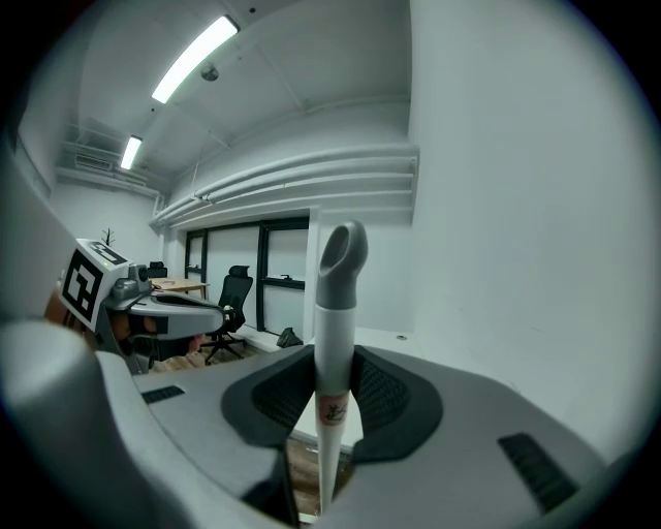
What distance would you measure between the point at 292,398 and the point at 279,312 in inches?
92.14

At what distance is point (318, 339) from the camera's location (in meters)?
0.089

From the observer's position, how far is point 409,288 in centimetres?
130.0

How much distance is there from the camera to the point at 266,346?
1904 millimetres

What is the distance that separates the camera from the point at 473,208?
0.343 metres

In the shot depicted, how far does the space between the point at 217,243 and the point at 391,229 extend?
121.48 inches

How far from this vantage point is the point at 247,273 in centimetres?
199.3

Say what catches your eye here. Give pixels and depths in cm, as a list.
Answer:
- handle (336,346): 8.5 cm

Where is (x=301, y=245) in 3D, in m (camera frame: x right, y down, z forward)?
(-0.435, -0.322, 2.076)

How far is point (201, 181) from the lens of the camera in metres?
2.244

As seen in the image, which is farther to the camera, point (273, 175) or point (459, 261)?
point (273, 175)

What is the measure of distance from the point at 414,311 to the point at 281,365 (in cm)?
114.3

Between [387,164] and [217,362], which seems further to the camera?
[217,362]

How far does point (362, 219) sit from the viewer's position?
60.47 inches

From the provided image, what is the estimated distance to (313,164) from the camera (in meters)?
1.302

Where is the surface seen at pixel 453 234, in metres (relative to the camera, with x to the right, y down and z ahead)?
(0.447, -0.131, 0.489)

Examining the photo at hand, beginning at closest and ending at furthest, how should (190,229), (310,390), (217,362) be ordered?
(310,390)
(217,362)
(190,229)

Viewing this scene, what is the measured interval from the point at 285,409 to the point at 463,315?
0.525m
